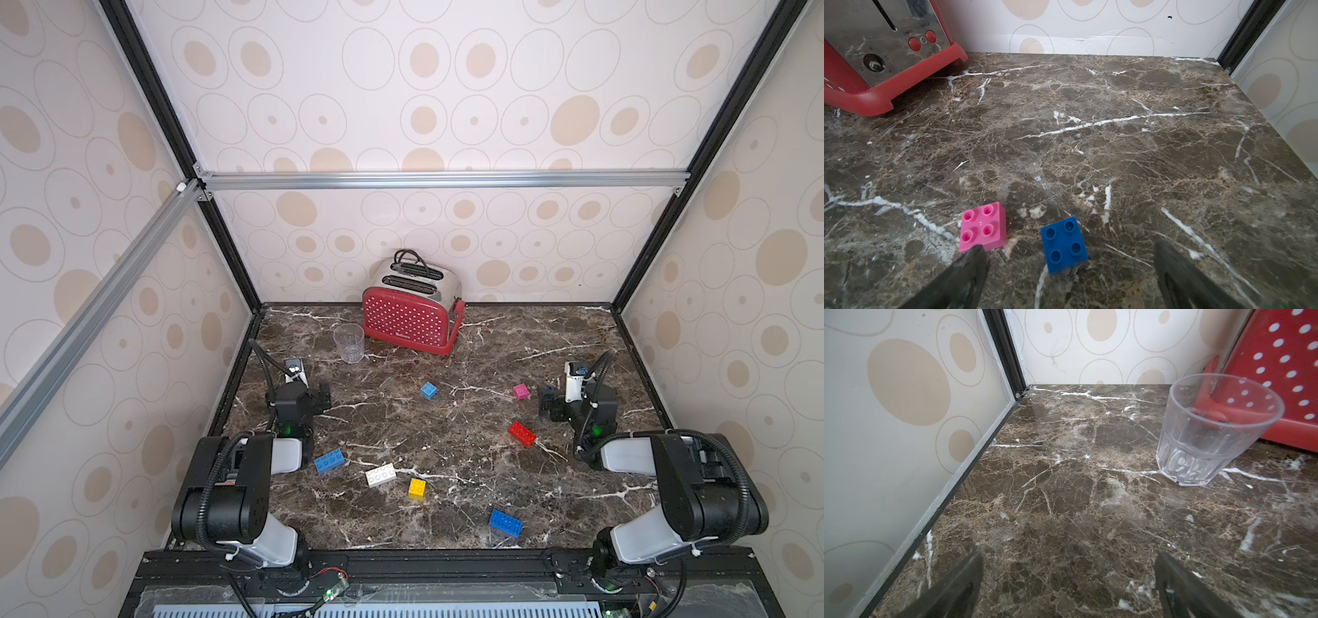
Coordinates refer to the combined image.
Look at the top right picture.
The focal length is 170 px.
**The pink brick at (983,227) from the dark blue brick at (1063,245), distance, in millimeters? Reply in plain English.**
Straight-line distance, the pink brick at (983,227) to the dark blue brick at (1063,245): 67 mm.

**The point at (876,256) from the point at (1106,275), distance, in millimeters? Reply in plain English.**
Straight-line distance, the point at (876,256) to the point at (1106,275): 200 mm.

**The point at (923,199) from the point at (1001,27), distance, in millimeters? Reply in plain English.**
Straight-line distance, the point at (923,199) to the point at (1001,27): 355 mm.

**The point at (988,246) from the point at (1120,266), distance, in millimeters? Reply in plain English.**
Straight-line distance, the point at (988,246) to the point at (1120,266): 111 mm.

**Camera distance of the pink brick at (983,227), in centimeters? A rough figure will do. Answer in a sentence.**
Seen from the camera, the pink brick at (983,227) lies at a depth of 14 cm.

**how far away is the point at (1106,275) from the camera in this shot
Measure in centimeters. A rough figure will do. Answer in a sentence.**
The distance from the camera to the point at (1106,275) is 14 cm.

